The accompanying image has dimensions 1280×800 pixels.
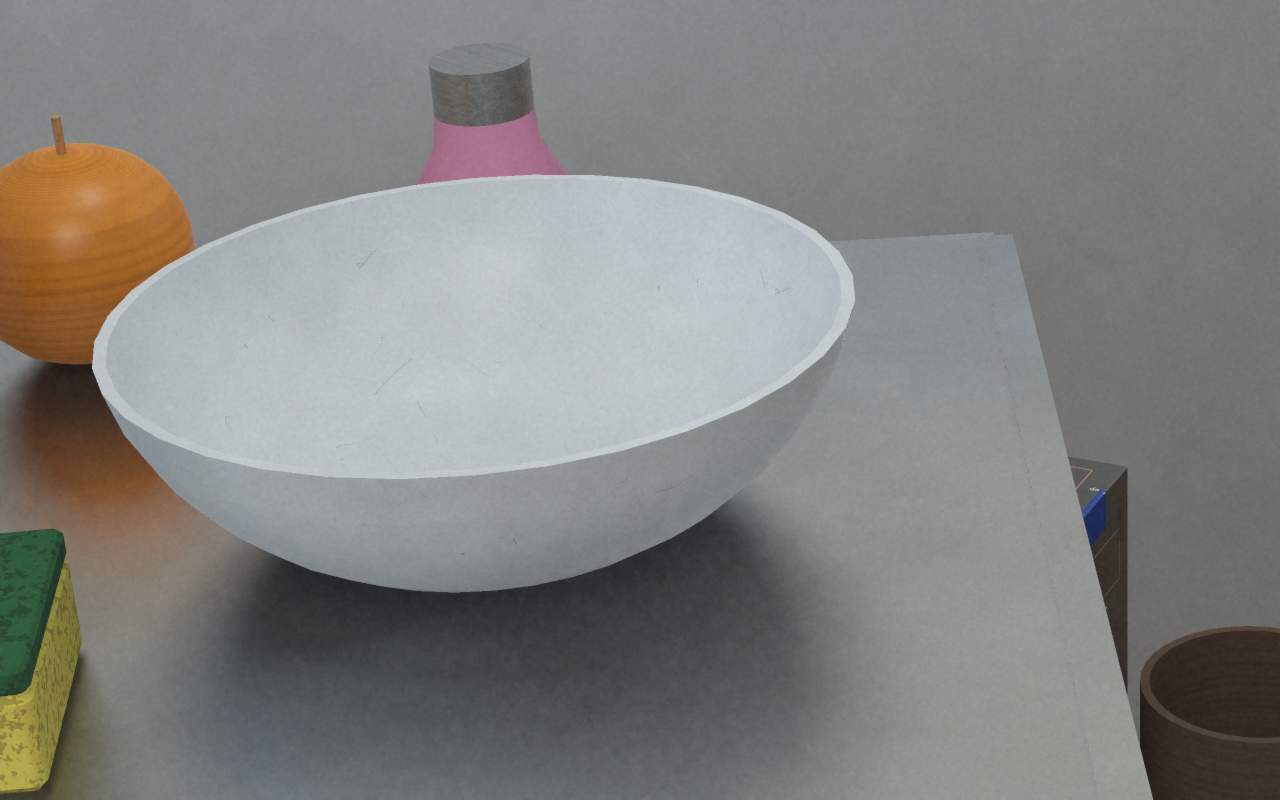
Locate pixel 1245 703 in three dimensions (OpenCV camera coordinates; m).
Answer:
(0.202, 0.101, 0.936)

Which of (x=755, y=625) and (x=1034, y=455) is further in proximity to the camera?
(x=1034, y=455)

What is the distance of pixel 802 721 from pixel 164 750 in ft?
0.424

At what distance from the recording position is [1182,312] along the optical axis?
1.264 meters

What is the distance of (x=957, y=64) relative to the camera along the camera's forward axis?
1233 mm

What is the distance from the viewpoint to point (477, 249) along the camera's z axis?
71.2 centimetres

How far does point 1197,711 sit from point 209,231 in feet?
1.929

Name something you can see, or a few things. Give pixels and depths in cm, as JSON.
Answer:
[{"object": "bowl", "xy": [478, 373], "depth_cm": 70.2}]

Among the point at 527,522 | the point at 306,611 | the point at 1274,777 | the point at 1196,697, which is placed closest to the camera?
the point at 527,522

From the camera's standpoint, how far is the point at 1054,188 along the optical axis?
125.0 cm

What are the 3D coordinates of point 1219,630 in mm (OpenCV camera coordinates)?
(191, 76, 926)

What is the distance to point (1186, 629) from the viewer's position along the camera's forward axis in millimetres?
1331

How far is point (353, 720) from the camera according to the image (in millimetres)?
575

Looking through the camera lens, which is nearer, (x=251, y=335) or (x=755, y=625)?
(x=755, y=625)

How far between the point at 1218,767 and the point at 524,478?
1.259 ft

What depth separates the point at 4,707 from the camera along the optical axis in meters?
0.548

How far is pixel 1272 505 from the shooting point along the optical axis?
1.296m

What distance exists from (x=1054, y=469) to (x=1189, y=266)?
2.043 feet
